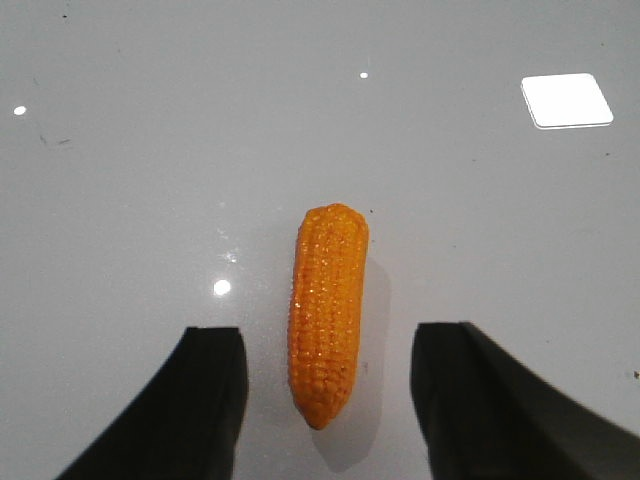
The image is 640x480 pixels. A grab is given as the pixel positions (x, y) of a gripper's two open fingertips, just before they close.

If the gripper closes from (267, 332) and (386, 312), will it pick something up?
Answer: Yes

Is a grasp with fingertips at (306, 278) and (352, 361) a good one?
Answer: No

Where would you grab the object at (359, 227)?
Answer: [[277, 312], [379, 321]]

